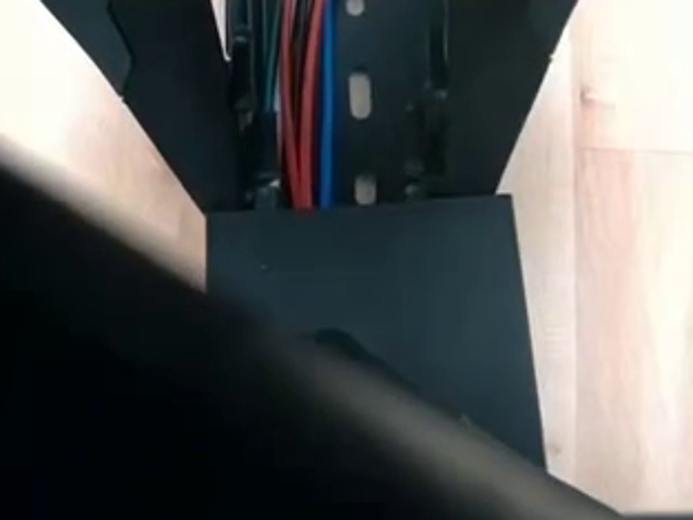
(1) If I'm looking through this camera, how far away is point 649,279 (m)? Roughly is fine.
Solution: It's about 0.14 m away.
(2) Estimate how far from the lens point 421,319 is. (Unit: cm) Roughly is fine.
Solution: Somewhere near 11 cm.
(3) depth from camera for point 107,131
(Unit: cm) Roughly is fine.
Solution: Approximately 15 cm.
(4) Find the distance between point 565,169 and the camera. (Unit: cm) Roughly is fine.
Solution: 14 cm.
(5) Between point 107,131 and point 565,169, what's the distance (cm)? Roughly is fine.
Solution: Estimated: 9 cm.
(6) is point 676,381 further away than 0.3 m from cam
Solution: no
